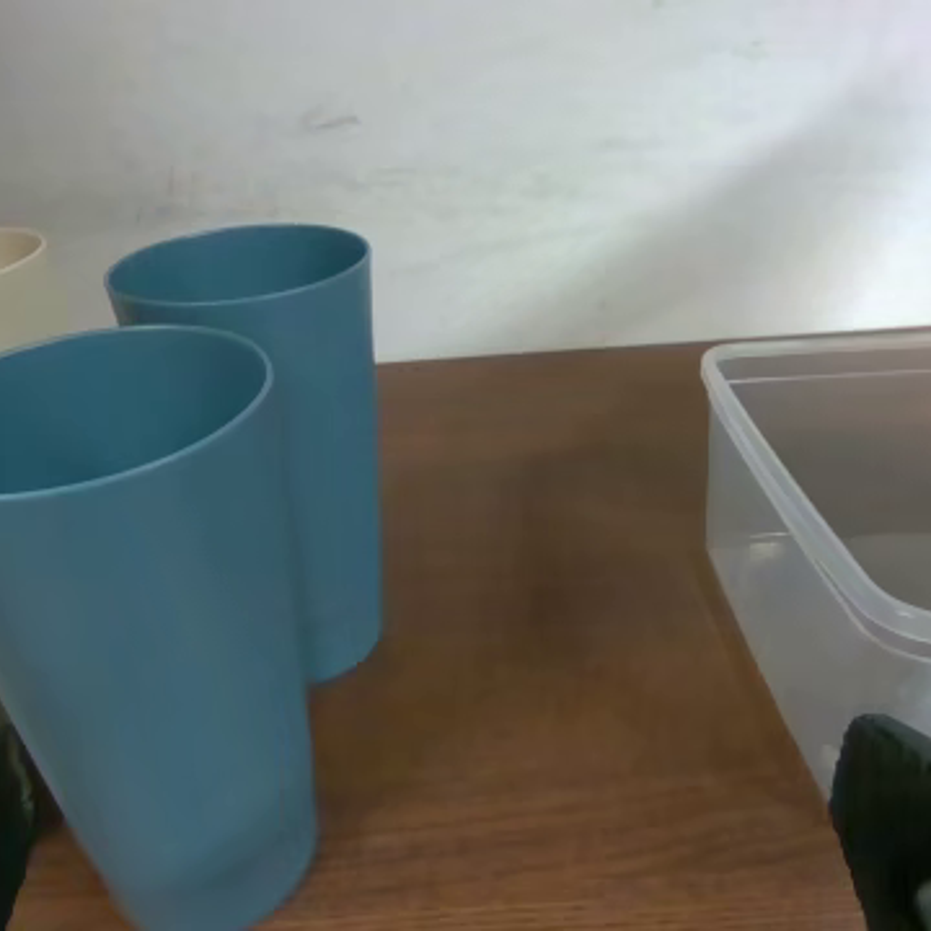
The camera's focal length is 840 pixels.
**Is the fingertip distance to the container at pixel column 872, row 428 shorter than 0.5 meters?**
yep

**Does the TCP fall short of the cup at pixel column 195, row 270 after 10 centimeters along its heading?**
yep

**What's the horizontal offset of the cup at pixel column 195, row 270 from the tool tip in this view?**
left: 9.7 centimeters

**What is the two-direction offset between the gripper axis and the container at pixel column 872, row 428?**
right: 19.5 centimeters; down: 7.8 centimeters

